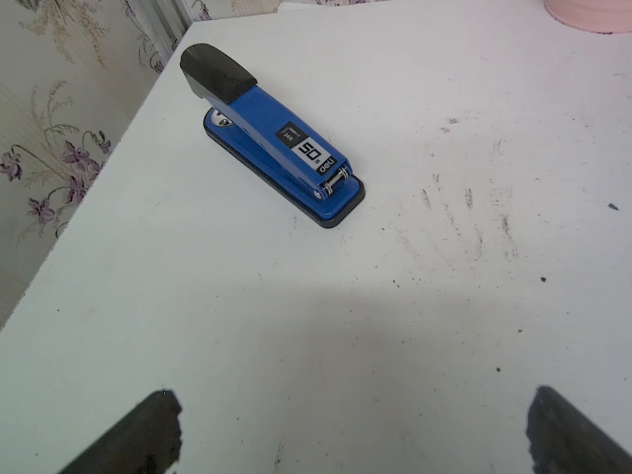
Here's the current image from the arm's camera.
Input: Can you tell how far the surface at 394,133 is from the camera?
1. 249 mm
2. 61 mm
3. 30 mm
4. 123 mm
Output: 1.
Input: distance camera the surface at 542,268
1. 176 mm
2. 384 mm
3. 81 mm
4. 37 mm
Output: 1.
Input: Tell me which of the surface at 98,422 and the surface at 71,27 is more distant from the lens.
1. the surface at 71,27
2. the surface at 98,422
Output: 1.
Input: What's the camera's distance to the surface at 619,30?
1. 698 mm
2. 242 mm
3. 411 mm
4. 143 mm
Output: 2.
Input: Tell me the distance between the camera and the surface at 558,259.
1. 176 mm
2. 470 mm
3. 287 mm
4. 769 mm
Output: 1.
